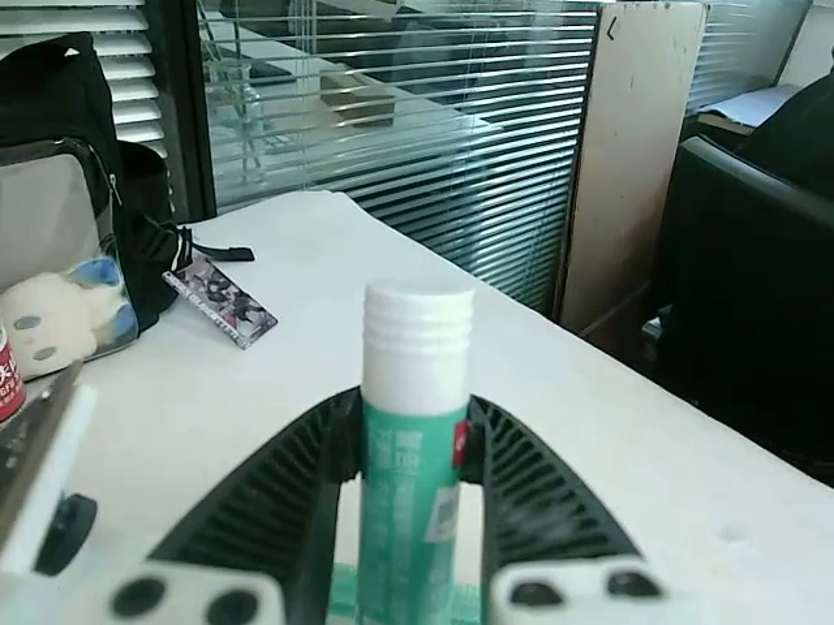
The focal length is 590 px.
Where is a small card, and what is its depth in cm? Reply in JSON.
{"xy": [219, 300], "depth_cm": 51.1}
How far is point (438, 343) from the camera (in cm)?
12.0
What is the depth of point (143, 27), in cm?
61.1
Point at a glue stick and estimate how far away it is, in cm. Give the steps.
Location: (415, 431)
Edges: (362, 451), (460, 456)
Size in pixels = sqrt((460 - 362)^2 + (456 - 451)^2) = 98 px
Physical size: about 2.1 cm
Distance from the camera = focal length * physical size / size in pixels = 590 * 2.1 / 98 = 12.6 cm
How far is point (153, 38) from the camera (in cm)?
61.8
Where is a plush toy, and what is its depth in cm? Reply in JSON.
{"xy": [59, 319], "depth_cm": 43.5}
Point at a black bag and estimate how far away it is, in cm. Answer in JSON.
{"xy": [78, 145], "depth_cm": 41.9}
